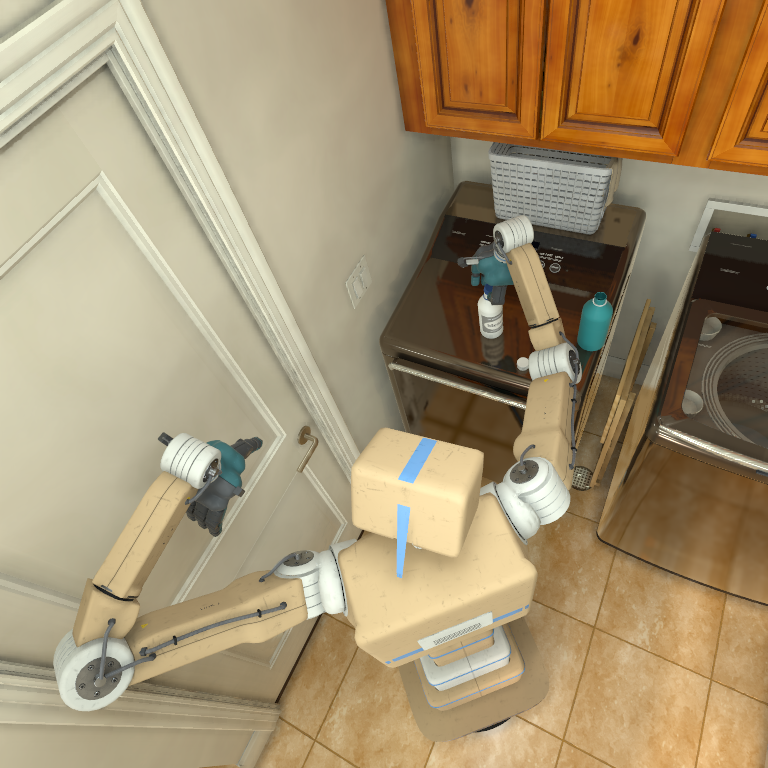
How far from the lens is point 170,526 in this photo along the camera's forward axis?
0.850 meters

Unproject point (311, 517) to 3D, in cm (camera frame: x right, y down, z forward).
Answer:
(-26.5, 48.8, 196.8)

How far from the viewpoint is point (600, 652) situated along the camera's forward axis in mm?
2083

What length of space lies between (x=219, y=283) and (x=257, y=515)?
75.3cm

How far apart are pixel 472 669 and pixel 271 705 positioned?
99.0 centimetres

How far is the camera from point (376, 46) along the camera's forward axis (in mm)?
1424

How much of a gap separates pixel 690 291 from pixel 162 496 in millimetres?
1608

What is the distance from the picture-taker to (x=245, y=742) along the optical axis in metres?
1.972

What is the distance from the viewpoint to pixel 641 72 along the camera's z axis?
1.246 metres

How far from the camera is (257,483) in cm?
156.7

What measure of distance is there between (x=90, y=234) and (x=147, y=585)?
820 mm

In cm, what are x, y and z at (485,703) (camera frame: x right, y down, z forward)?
(35.6, 112.0, 188.9)

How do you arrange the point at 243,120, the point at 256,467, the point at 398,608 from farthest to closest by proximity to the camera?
the point at 256,467
the point at 243,120
the point at 398,608

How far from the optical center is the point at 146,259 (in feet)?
3.324

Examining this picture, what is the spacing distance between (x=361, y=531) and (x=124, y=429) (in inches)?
62.27

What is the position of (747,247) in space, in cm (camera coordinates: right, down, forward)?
(112.9, -42.4, 167.3)

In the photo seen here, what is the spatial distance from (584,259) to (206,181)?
1.226 meters

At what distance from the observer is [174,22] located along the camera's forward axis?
0.888 m

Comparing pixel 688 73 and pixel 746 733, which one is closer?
pixel 688 73

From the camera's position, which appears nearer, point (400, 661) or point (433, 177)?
point (400, 661)

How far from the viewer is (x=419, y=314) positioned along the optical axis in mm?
1813

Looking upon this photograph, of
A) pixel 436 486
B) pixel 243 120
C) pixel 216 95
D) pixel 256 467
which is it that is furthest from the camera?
pixel 256 467

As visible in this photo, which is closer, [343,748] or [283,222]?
[283,222]
